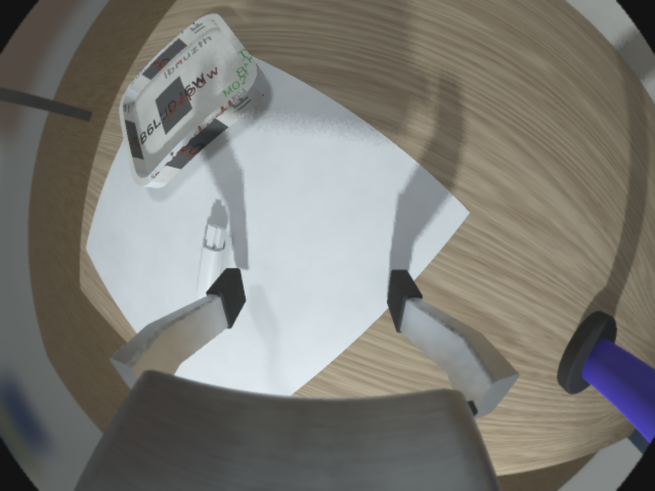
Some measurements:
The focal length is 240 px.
**Question:** What is the distance between the camera and the plug at (x=211, y=259)? I need it in centimetres. No need to be exact.
**Answer:** 14 centimetres

**Question:** How far off is point (x=111, y=172) from the plug at (x=211, y=259)? I need it in centimetres. No need to be exact.
**Answer:** 19 centimetres

**Question:** how far away is the tray at (x=186, y=99) from the camera in this shot
I need it in centimetres. No need to be exact.
**Answer:** 15 centimetres

